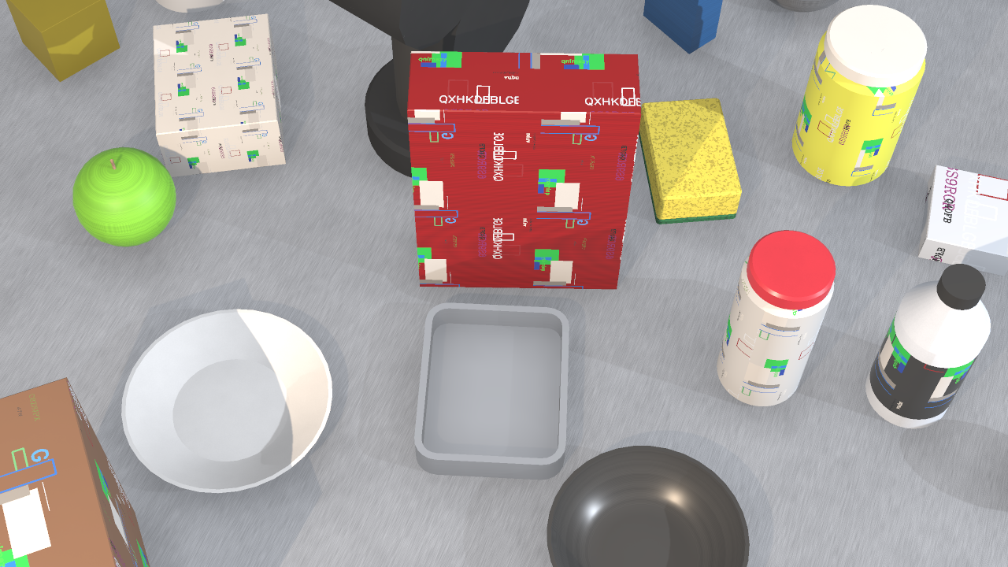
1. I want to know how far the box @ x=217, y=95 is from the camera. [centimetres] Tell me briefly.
The box @ x=217, y=95 lies at roughly 117.2 centimetres from the camera.
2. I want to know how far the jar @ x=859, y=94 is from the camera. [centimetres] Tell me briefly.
The jar @ x=859, y=94 lies at roughly 109.9 centimetres from the camera.
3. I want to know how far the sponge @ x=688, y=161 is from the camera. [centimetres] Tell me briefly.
The sponge @ x=688, y=161 lies at roughly 116.5 centimetres from the camera.
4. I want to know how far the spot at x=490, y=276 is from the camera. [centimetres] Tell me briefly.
The spot at x=490, y=276 lies at roughly 112.3 centimetres from the camera.
